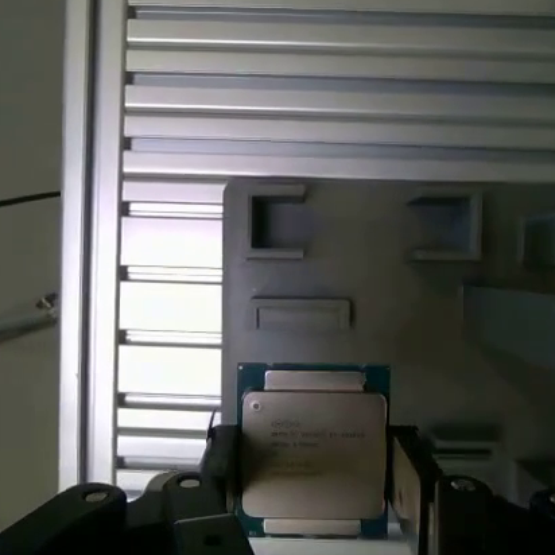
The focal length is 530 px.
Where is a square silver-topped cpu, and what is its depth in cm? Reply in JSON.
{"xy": [314, 451], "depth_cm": 15.6}
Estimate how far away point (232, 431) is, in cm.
15.4
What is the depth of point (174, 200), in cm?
32.6
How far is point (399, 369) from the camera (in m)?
0.317
